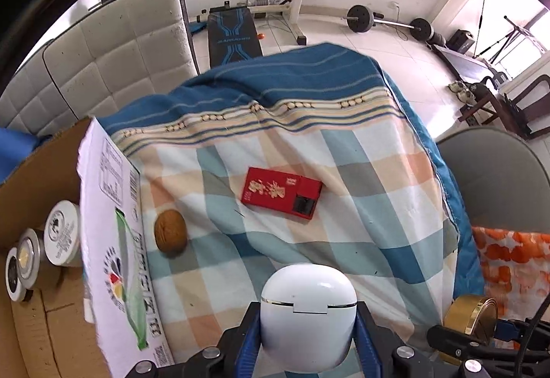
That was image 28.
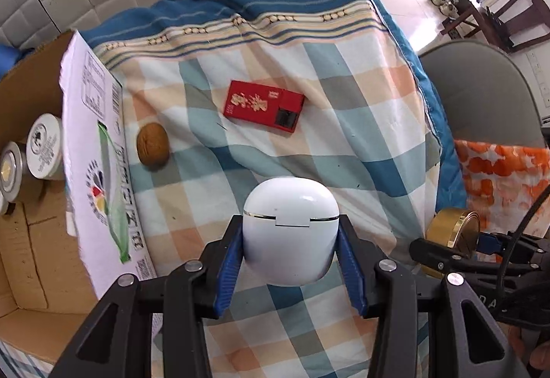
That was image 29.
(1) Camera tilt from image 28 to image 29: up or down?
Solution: down
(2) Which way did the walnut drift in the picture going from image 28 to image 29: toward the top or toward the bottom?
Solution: toward the top
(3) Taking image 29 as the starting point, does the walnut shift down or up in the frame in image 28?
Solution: down
